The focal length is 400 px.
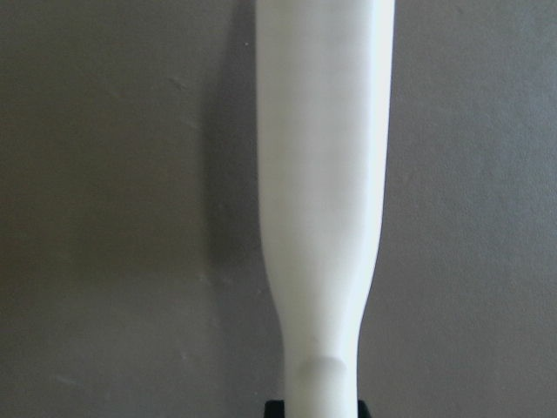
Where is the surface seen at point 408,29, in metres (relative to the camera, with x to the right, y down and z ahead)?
(0.061, -0.084, 0.190)

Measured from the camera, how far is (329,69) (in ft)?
0.477

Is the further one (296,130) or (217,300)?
(217,300)

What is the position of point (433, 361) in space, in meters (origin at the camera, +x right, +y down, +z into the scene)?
(0.078, 0.078, 0.203)

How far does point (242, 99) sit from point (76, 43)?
83mm

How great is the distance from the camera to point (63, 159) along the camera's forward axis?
7.66 inches

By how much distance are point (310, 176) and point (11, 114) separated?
5.98 inches

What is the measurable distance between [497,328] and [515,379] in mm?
29

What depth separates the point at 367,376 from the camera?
0.669 feet

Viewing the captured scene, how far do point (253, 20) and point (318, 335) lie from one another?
0.144 meters

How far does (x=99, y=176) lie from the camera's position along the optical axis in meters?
0.195

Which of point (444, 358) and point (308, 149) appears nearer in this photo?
point (308, 149)

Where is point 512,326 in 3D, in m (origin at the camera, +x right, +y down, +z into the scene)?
(0.117, 0.060, 0.202)

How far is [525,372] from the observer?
0.669 feet

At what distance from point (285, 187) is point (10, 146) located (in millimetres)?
142

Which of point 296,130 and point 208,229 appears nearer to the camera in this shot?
point 296,130

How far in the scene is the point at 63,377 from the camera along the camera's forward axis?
20.3 cm

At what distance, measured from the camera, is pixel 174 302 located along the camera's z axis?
7.89 inches

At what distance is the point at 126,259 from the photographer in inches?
7.82

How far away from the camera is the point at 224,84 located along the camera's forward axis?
0.192 meters

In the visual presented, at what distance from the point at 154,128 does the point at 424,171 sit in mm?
132
